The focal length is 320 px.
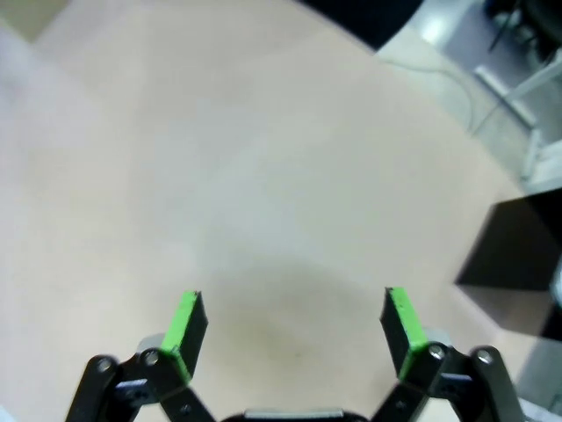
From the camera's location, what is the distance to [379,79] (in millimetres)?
320

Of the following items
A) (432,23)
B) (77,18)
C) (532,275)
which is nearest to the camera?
(532,275)

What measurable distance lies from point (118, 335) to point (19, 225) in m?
0.162

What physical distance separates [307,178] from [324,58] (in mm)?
137

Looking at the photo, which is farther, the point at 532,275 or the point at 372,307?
the point at 372,307

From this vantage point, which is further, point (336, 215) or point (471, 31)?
point (471, 31)

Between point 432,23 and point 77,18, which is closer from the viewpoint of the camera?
point 77,18

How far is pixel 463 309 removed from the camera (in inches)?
12.13

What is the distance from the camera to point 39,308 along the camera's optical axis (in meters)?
0.255

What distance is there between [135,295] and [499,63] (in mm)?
2148

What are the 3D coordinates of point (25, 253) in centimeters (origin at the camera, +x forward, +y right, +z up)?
(25.7, -26.9, -3.7)

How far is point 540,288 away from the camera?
0.615ft

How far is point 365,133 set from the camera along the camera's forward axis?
31.1 cm

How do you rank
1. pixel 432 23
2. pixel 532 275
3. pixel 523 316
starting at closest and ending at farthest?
1. pixel 532 275
2. pixel 523 316
3. pixel 432 23

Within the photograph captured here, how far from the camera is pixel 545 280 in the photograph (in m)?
0.187

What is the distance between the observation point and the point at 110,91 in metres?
0.284

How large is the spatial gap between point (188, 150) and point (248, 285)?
0.137 m

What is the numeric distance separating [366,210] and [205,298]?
173mm

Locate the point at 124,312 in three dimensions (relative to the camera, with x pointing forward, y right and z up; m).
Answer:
(0.267, -0.148, -0.088)

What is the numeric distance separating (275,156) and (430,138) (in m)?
0.175

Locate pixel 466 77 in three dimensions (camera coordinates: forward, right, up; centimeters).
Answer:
(140.6, 99.6, 75.6)

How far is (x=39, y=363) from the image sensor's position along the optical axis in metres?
0.247

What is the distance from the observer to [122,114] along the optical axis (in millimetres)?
284
